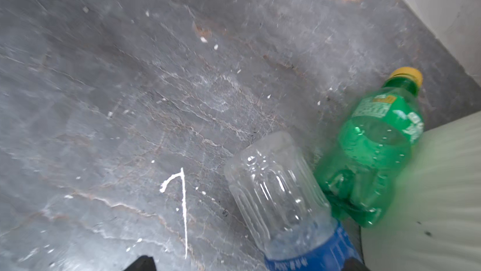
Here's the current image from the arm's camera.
(1) If you scatter-plot the objects' pixel coordinates on matplotlib's default y-up axes without inverting them, which of the blue-labelled bottle at (302, 240) or the green bottle at (356, 172) is plotted higher?
Solution: the blue-labelled bottle
(2) From the camera's view, to which side is the gripper displaced from the green bottle at (356, 172), left or right?
Solution: left
(3) If y counts upward from the bottom of the image, does max(y of the green bottle at (356, 172), y of the blue-labelled bottle at (302, 240)) equal the y of the green bottle at (356, 172)?
Solution: yes
